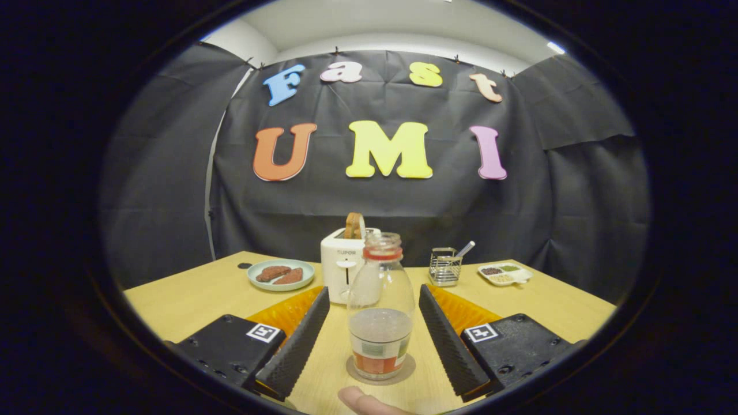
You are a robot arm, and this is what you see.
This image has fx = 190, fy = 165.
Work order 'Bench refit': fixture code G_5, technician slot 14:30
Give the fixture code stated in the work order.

G_5

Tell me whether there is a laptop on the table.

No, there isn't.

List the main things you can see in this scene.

There is a table with a clear bottle, a white toaster, a plate of food, a small wire rack and a divided dish, with gripper jaws in front and colourful letters on a black curtain behind.

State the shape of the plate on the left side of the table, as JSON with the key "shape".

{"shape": "round"}

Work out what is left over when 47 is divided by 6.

The remainder is 5.

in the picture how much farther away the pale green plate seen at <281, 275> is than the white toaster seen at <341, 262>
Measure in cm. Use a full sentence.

The additional distance from the camera to the pale green plate seen at <281, 275>, beyond the white toaster seen at <341, 262>, is 13.0 centimetres.

